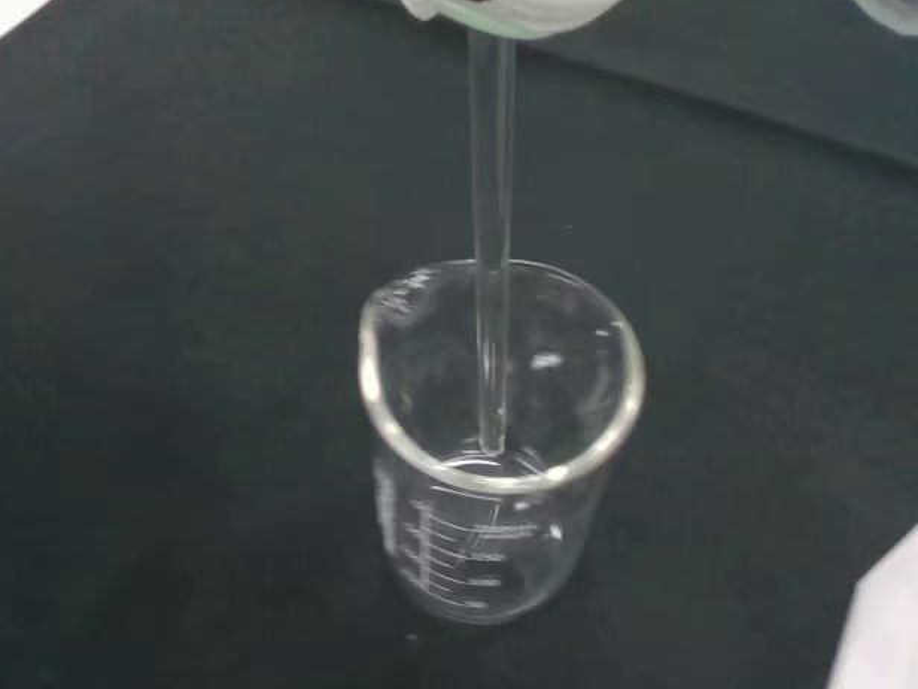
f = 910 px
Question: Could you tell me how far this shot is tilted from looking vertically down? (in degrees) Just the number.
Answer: 36

